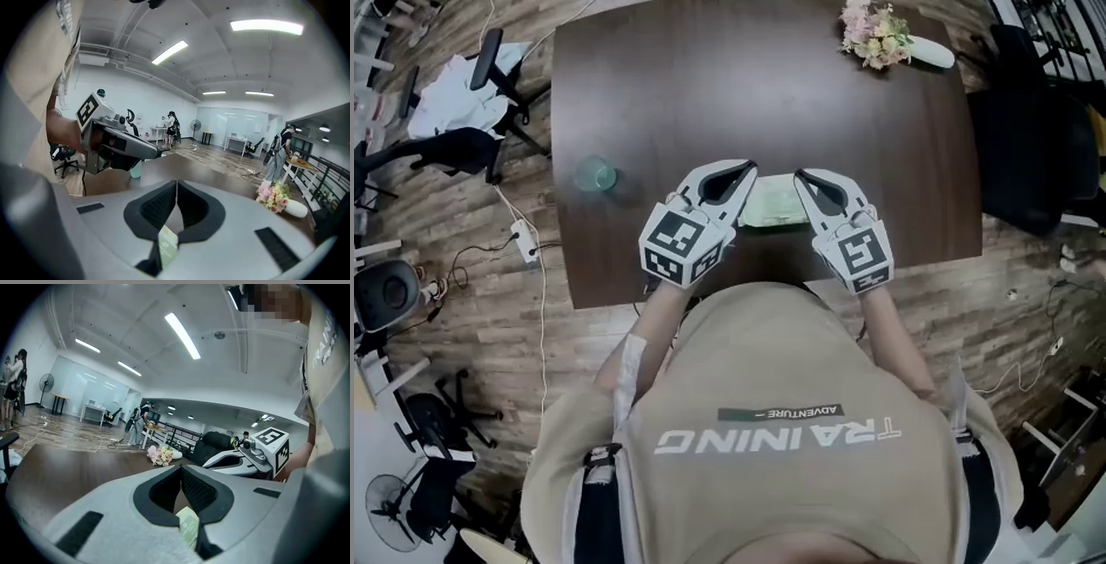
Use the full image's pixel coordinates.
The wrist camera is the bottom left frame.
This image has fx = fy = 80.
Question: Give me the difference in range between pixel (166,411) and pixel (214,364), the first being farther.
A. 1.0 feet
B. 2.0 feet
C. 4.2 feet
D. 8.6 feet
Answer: D

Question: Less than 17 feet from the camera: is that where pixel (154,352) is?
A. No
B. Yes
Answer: B

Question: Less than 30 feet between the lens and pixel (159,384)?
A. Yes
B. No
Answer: A

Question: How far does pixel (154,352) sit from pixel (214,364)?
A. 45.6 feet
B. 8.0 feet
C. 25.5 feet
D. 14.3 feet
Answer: B

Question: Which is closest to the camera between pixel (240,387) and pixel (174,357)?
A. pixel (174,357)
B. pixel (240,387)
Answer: B

